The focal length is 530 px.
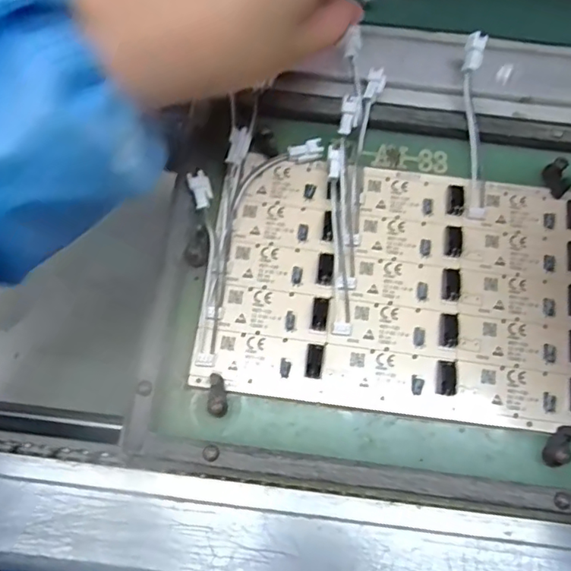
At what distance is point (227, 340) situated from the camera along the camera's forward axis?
0.881 ft

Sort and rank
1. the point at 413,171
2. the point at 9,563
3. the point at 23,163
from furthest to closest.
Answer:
1. the point at 413,171
2. the point at 9,563
3. the point at 23,163

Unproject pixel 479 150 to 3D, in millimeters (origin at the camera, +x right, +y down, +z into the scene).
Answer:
(108, -75, 295)

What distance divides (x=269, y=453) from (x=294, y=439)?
0.053 feet

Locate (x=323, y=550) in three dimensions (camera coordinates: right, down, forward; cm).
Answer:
(1.6, 11.6, 23.1)

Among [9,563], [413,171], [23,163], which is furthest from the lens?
[413,171]

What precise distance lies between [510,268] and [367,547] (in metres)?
0.16

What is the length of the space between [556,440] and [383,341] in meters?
0.09

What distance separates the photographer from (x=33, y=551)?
23.1cm

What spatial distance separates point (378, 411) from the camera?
10.14 inches

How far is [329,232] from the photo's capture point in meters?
0.28

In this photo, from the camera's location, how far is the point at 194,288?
275 mm

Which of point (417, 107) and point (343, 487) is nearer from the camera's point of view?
point (343, 487)

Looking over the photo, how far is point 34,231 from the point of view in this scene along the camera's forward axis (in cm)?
20.0

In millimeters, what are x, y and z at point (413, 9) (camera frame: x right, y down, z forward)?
(78, -168, 325)

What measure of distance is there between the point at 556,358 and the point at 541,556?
0.303ft

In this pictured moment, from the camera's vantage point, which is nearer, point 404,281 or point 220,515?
point 220,515

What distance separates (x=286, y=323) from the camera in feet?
0.88

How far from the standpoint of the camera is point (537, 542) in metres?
0.23

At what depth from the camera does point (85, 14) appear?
17.8cm

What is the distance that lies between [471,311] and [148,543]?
0.617 ft

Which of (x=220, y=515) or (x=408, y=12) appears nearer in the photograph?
(x=220, y=515)

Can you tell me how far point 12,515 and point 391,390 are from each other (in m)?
0.18
